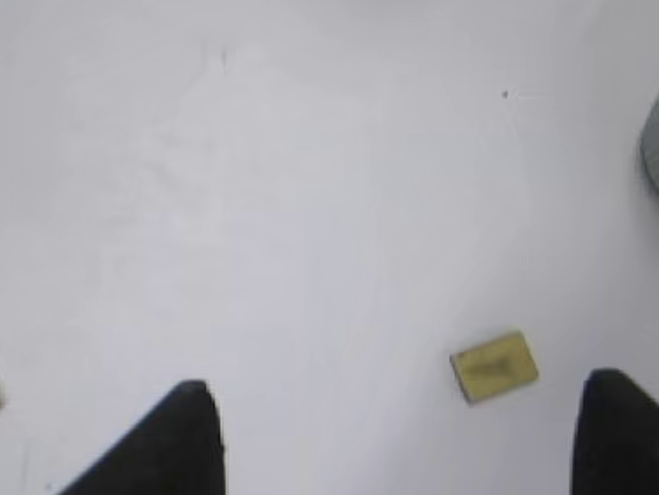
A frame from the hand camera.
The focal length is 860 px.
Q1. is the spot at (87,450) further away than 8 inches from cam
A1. Yes

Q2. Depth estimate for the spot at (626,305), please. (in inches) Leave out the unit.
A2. 14.2

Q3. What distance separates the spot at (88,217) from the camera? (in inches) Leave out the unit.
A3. 14.3

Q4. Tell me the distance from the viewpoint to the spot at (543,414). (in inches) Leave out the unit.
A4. 14.0

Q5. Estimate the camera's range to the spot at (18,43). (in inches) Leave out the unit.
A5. 14.4

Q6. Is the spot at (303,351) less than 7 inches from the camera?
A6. No

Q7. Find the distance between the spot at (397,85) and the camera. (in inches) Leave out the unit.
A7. 14.4

